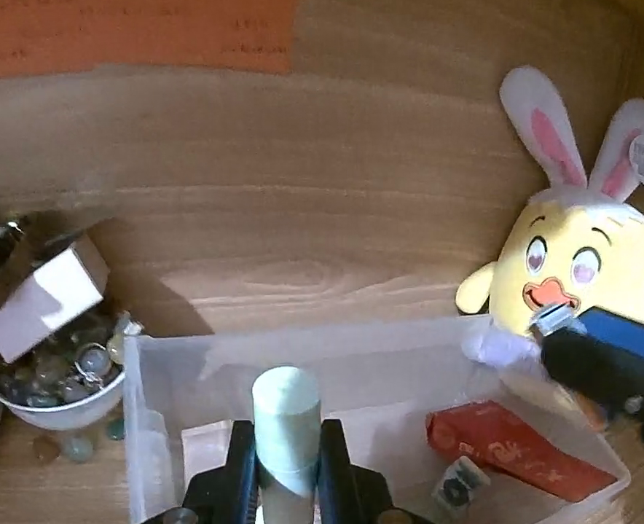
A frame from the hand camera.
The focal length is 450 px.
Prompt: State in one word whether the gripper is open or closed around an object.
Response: closed

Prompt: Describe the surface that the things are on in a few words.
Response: light brown wood-grain surface

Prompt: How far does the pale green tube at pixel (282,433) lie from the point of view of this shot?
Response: ~9.2 cm.

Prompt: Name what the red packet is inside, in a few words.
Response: a clear plastic bin

